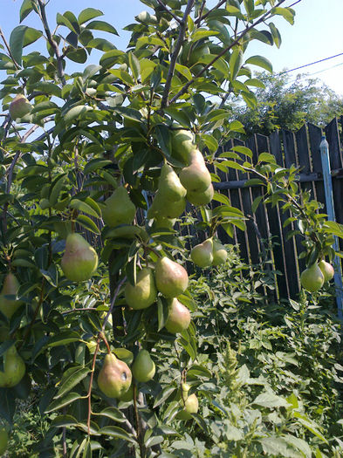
The green pear @ x=78, y=258 measures 6.7 cm across.
The estimated depth of the green leaf @ x=63, y=401 from the camera is 97.3 cm.
The camera depth at the green pear @ x=78, y=258 is 99.3 cm.
